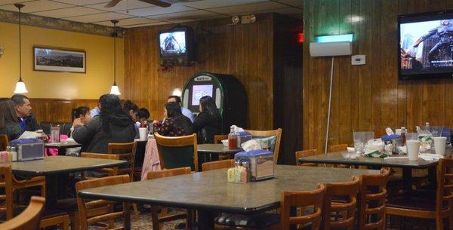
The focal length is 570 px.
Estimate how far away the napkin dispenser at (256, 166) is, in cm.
327.5
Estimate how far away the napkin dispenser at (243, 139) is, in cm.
589.8
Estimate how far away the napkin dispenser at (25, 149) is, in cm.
459.4
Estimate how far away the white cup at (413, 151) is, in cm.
449.6
